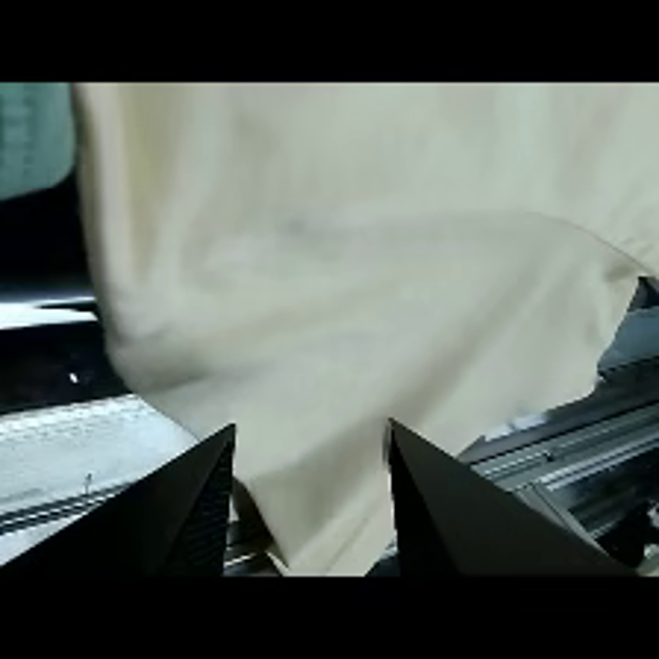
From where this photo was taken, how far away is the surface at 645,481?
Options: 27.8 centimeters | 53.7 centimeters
53.7 centimeters
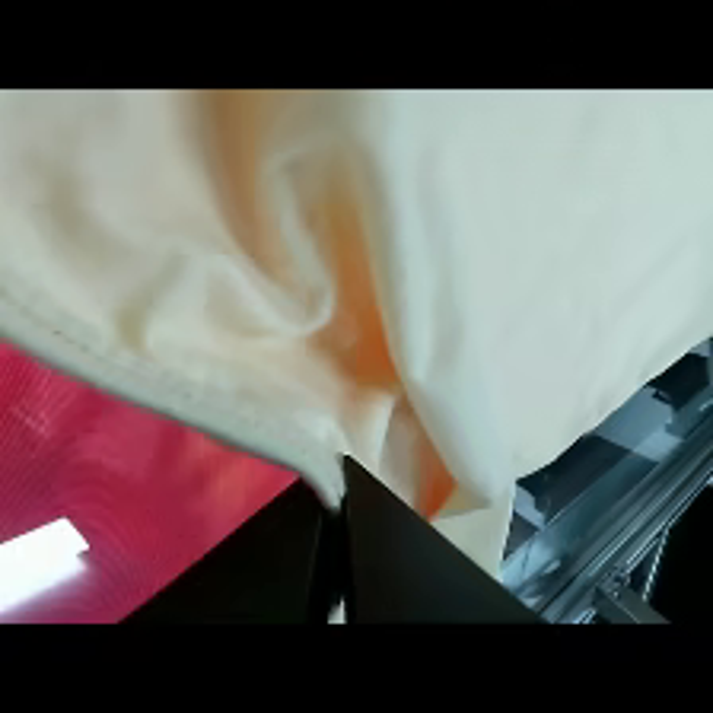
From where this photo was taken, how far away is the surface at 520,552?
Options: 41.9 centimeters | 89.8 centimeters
41.9 centimeters
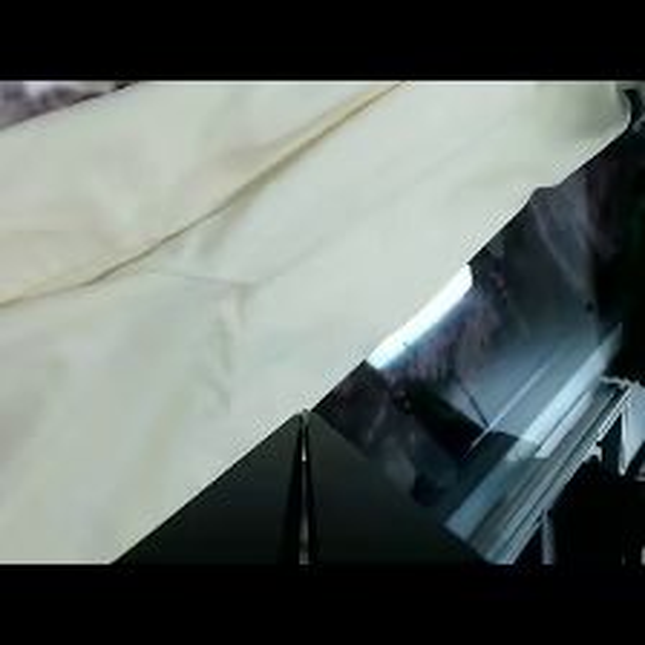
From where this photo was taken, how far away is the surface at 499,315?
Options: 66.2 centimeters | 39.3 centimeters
66.2 centimeters
